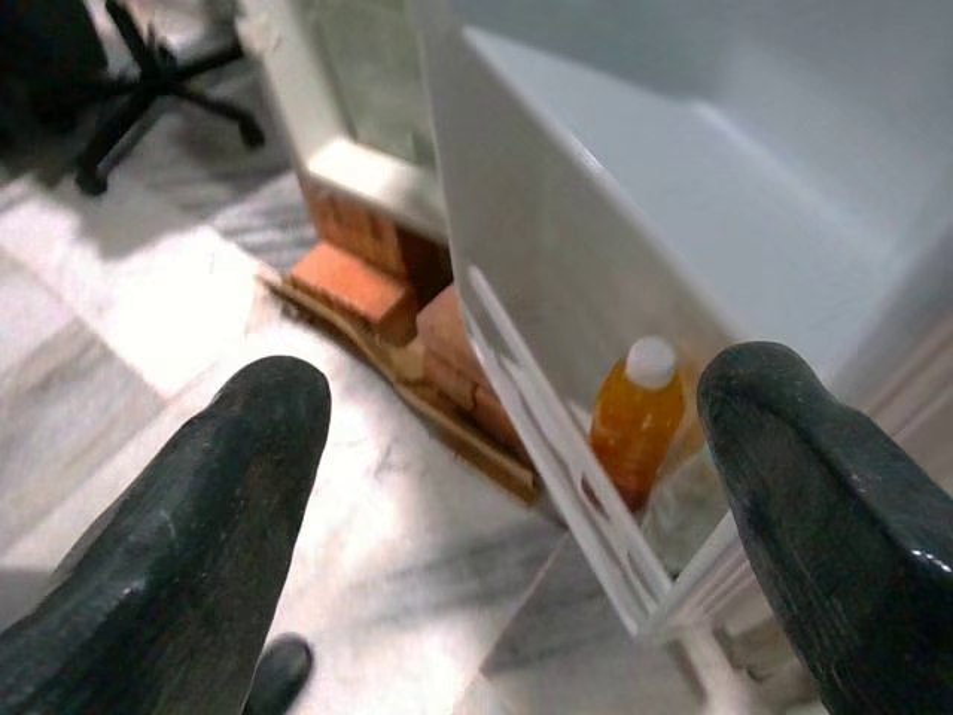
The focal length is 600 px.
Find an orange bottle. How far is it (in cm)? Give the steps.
Location: (636, 417)
Endpoints: (596, 403), (672, 435)
Span in the image = sqrt((672 - 596)^2 + (435 - 403)^2) = 82 px
Physical span ≈ 5.4 cm
Distance = focal length * physical span / span in the image = 600 * 5.4 / 82 = 39.5 cm
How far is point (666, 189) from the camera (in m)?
0.26
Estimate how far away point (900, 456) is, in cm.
6.7
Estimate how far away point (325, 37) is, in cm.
77.7
